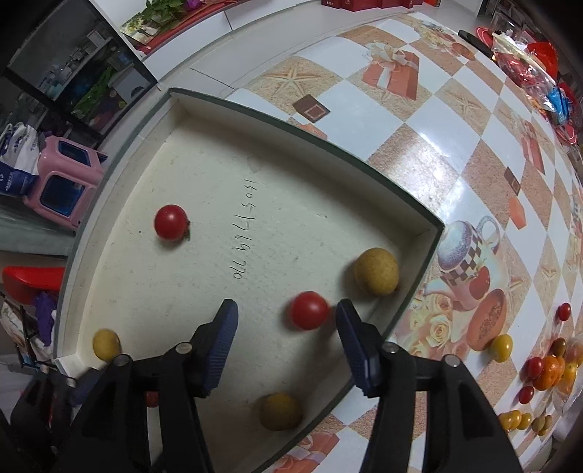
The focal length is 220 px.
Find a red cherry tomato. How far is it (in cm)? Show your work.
Location: (308, 309)
Endpoints: (294, 324), (322, 297)
Apparent size = √((322 - 294)² + (324 - 297)²) = 39 px
Real size ≈ 2.1 cm
Distance = focal length · real size / apparent size = 220 · 2.1 / 39 = 11.8 cm
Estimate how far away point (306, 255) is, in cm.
13.2
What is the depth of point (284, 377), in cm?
12.6
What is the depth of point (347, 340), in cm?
9.2
